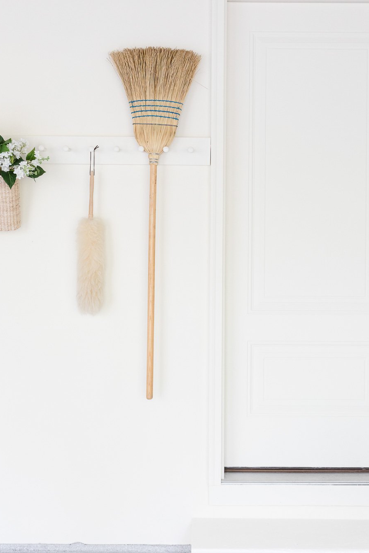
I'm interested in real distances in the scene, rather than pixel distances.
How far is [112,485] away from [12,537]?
1.48 feet

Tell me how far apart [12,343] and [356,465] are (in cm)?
150

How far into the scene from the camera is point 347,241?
6.64 ft

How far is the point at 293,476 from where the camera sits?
203cm

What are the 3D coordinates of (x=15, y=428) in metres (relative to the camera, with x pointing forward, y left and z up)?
(2.03, 0.68, -0.61)

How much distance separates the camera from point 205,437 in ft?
6.58

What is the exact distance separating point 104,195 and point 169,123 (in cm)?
38

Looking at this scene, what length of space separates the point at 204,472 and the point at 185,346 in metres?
0.51

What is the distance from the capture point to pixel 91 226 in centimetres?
191

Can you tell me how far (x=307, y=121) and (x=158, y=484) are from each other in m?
1.58

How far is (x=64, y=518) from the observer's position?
203 cm

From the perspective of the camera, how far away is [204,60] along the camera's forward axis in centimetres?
191

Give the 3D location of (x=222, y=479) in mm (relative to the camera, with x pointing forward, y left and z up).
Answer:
(2001, -151, -808)

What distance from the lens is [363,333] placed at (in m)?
2.05

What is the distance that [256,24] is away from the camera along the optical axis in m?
1.97

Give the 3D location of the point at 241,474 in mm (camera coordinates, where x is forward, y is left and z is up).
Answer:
(2057, -234, -813)

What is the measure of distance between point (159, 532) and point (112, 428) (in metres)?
0.46

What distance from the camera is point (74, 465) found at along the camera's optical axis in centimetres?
203
